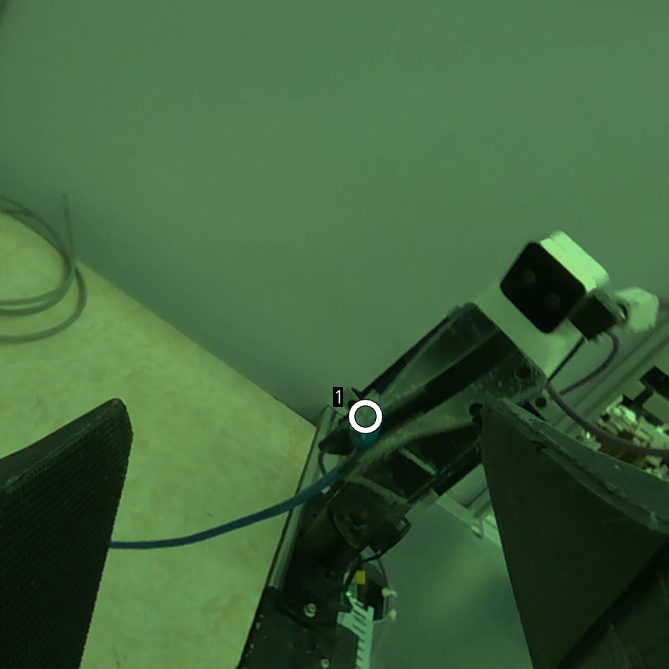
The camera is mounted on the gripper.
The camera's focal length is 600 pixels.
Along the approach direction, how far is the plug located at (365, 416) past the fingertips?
6.1 cm
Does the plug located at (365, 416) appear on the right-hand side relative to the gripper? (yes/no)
Yes
